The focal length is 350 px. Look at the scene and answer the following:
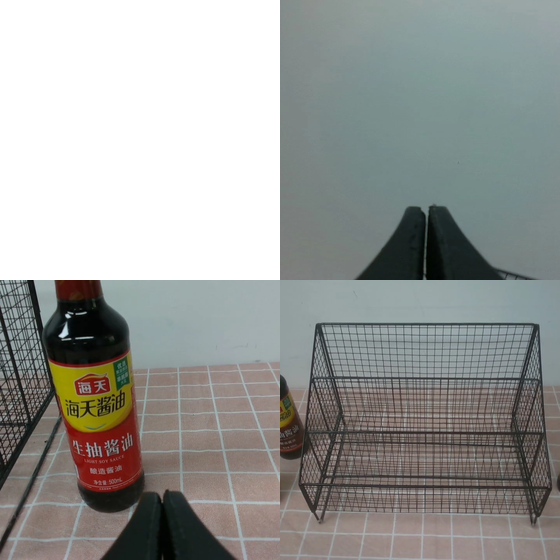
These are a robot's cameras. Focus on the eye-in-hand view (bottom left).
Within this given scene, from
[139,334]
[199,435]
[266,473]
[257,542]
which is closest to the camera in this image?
[257,542]

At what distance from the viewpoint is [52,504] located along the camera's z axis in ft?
1.116

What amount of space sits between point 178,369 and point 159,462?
0.245 meters

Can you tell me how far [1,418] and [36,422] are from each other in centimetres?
10.3

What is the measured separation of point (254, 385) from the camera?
520 millimetres

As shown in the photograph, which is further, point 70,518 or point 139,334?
point 139,334

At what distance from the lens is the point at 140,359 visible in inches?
23.83

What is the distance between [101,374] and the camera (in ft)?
0.777

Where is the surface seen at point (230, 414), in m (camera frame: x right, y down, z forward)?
(0.117, -0.007, 0.457)

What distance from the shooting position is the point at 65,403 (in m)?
0.254

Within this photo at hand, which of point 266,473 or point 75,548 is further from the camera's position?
point 266,473

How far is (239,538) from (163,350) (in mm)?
370

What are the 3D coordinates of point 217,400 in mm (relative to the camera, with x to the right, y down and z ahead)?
(108, -27, 493)

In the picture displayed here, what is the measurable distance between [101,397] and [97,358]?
0.029m

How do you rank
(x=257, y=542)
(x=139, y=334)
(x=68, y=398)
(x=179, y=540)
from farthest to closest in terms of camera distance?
(x=139, y=334) → (x=257, y=542) → (x=68, y=398) → (x=179, y=540)

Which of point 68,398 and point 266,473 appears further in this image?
point 266,473

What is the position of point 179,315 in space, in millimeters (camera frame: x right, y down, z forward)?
(61, -164, 555)

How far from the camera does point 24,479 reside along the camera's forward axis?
0.374 m

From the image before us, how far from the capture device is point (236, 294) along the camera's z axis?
1.738 ft

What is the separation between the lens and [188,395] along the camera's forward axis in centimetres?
51.2

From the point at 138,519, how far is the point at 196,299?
0.500m

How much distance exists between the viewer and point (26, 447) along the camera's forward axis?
16.66 inches

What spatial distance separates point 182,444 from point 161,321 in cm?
24.1
